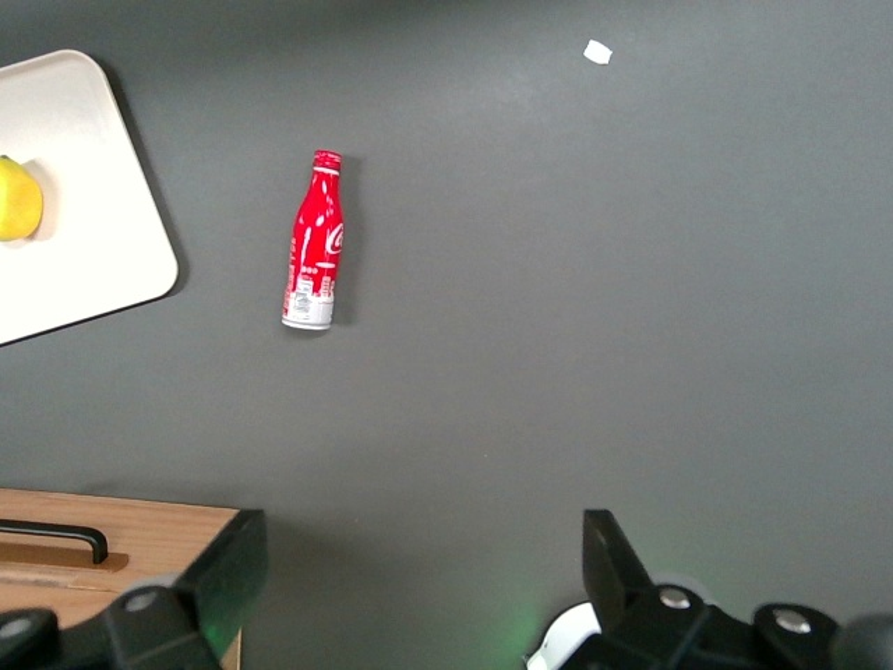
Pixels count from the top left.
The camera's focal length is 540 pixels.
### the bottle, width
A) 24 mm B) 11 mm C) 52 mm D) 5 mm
C

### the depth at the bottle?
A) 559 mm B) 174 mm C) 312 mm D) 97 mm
A

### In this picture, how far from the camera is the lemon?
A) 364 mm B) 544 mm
B

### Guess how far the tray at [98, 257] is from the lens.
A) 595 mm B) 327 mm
A

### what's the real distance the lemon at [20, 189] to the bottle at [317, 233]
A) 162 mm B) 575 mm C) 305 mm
C

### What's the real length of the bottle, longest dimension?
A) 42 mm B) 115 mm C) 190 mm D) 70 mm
C

